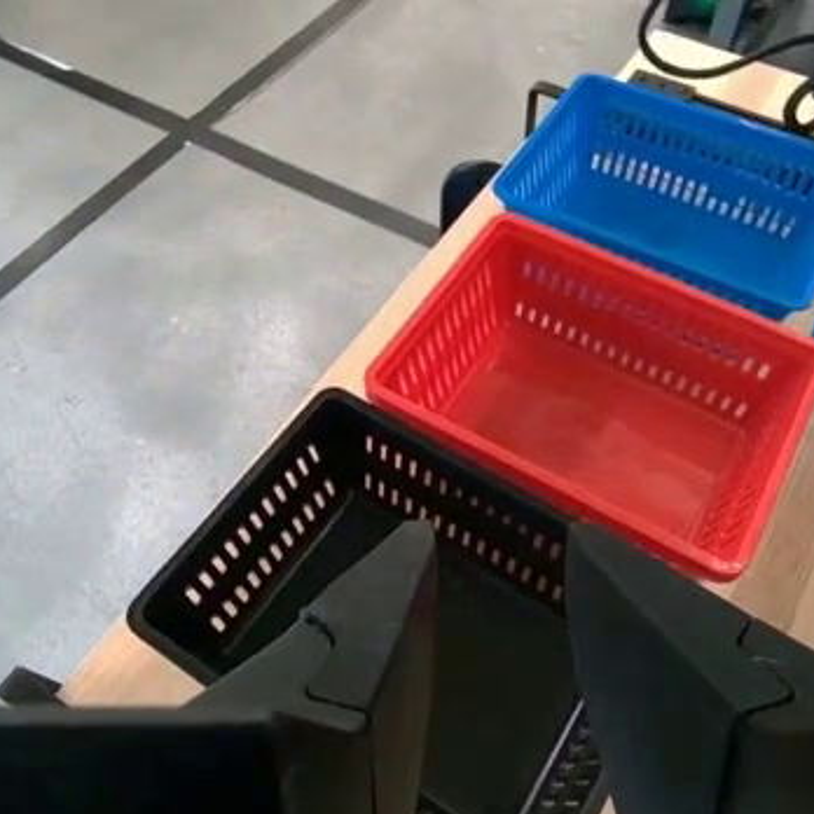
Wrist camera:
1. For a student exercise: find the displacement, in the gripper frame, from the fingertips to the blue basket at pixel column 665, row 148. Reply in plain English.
5in to the right, 2in up and 16in forward to reach the blue basket at pixel column 665, row 148.
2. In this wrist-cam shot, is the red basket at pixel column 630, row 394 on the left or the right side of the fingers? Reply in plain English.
The answer is right.
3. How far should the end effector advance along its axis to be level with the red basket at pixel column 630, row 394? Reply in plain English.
About 10in along the axis.
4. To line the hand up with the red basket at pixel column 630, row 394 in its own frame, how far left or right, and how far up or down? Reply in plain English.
The sideways and vertical offset from the gripper's axis to the red basket at pixel column 630, row 394 is 3in to the right and 2in down.
